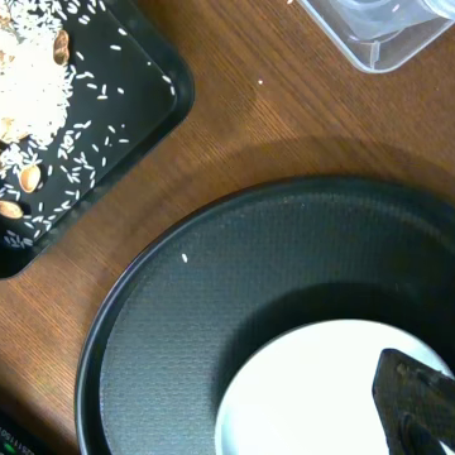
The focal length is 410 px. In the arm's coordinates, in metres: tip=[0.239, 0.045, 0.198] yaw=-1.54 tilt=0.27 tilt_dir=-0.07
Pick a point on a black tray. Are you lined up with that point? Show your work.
Black tray: pixel (311, 250)
Where the gripper would land: (171, 219)
Gap right in the image ≈ 0.105 m
Gap up in the image ≈ -0.023 m
Image right, in the arm's axes = (cos(yaw), sin(yaw)) = (cos(-1.54), sin(-1.54)) = (0.031, -1.000)
Image up, in the arm's axes = (-sin(yaw), cos(yaw)) = (1.000, 0.031)
Move = gap right × image right + gap up × image up = 0.105 × (0.031, -1.000) + (-0.023) × (1.000, 0.031) = (-0.020, -0.106) m
New position = tip + move = (0.239, 0.045) + (-0.020, -0.106) = (0.219, -0.061) m
Length of the move = √((-0.020)² + (-0.106)²) = 0.108 m
Lined up (within 0.02 m)? 0.108 ≥ 0.02, so no
